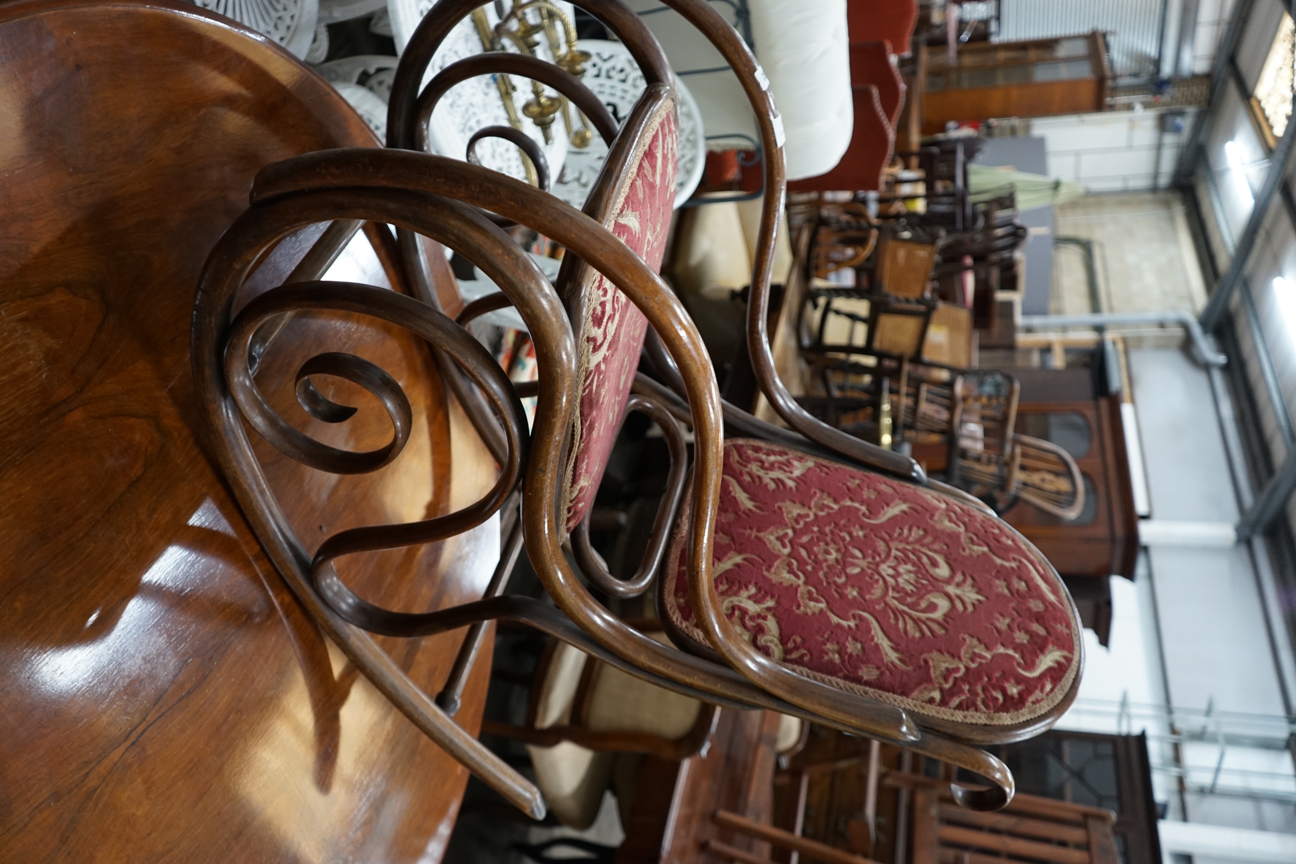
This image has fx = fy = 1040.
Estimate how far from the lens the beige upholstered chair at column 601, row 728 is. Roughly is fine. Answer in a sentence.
The distance between the camera and the beige upholstered chair at column 601, row 728 comes out to 2.26 meters.
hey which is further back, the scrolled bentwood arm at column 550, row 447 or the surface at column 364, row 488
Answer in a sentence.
Of the scrolled bentwood arm at column 550, row 447 and the surface at column 364, row 488, the one sitting further away is the surface at column 364, row 488.
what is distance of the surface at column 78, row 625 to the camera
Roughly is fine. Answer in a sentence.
The surface at column 78, row 625 lies at roughly 1.03 meters from the camera.
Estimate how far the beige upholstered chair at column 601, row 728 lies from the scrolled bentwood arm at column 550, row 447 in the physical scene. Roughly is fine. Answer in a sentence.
In the real scene, the scrolled bentwood arm at column 550, row 447 and the beige upholstered chair at column 601, row 728 are separated by 1.40 meters, point to point.
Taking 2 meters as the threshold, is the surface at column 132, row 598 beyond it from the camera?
No.
